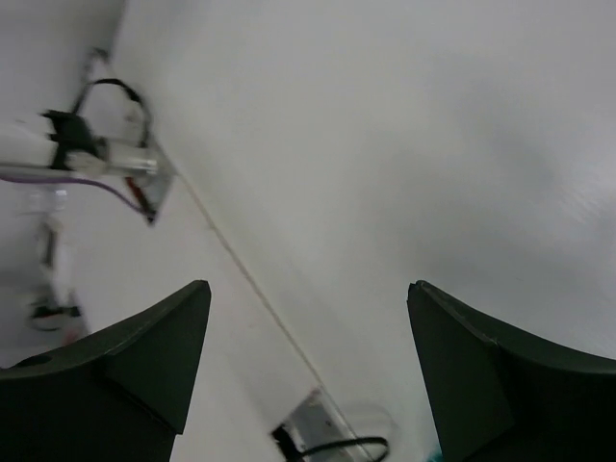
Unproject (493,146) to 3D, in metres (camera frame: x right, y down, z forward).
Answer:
(0.158, -0.079, 0.334)

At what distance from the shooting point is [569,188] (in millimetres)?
301

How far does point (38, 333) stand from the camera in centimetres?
137.3

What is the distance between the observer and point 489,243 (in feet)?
1.115

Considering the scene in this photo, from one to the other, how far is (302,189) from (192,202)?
228 millimetres

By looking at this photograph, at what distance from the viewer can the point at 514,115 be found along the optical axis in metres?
0.323

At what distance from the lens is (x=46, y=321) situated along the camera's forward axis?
130.1cm

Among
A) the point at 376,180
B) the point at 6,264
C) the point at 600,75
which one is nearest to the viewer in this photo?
the point at 600,75

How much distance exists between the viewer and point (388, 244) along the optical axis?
402mm

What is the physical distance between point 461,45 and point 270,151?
10.07 inches

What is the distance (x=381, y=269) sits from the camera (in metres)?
0.408

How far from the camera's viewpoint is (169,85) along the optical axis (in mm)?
644

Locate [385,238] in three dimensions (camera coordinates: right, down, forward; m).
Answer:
(0.075, 0.002, 0.404)

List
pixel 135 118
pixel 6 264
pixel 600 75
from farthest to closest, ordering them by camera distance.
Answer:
pixel 6 264 → pixel 135 118 → pixel 600 75

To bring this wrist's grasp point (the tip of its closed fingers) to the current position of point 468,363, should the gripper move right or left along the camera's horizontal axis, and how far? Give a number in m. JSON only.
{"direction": "right", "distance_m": 0.041}

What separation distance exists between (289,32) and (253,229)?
0.259 meters

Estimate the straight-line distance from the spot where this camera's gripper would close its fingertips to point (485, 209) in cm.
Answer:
25.2

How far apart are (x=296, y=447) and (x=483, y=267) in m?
0.305

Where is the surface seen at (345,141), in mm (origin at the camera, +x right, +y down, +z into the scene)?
(34, -108, 430)

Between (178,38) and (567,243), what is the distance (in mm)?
633

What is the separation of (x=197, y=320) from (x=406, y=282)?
0.953 ft

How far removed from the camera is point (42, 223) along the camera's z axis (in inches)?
41.07

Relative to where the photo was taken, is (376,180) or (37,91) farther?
(37,91)

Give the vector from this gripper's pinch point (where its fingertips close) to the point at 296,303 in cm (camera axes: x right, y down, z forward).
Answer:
(-2.0, 6.5, 33.6)

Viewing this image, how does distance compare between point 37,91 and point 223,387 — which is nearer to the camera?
point 223,387

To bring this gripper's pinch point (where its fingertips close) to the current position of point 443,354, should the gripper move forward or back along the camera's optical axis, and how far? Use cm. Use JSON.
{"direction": "back", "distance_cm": 3.8}

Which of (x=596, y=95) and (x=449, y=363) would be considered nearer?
(x=449, y=363)
